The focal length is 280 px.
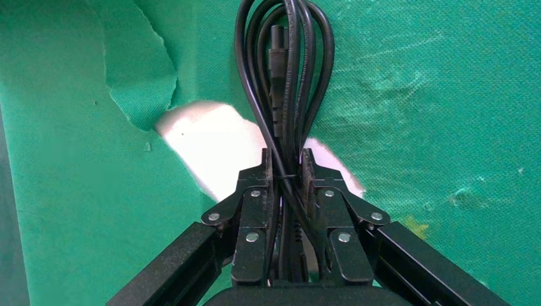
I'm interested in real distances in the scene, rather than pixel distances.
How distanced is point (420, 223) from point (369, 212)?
80 millimetres

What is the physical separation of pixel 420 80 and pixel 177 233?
0.712 feet

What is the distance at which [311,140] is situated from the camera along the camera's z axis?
18.2 cm

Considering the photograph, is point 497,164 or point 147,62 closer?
point 497,164

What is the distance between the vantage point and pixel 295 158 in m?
0.15

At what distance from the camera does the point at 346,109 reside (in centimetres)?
17.1

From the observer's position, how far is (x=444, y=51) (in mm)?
148

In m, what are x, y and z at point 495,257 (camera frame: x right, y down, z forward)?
(0.132, 0.060, 0.162)

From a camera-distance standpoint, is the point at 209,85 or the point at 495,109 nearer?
the point at 495,109

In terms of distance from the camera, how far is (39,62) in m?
0.25

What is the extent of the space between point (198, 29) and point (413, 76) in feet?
0.47

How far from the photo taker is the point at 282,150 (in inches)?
6.03

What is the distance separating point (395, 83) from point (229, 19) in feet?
0.37

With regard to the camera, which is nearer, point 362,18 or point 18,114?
point 362,18

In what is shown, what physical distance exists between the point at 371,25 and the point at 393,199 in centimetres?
10.5

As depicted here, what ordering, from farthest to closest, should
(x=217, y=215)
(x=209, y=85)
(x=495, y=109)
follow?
1. (x=209, y=85)
2. (x=495, y=109)
3. (x=217, y=215)

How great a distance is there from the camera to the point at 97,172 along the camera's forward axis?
258 millimetres

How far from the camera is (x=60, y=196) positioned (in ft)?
0.93

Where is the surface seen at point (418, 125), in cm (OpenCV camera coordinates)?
(8.5, -1.8, 16.0)

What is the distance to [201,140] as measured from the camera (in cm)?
21.2

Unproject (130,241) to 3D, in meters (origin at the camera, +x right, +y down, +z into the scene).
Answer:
(-0.134, 0.081, 0.263)

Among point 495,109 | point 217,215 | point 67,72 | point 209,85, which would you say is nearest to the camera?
point 217,215

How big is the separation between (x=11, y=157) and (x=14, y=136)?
2.8 centimetres
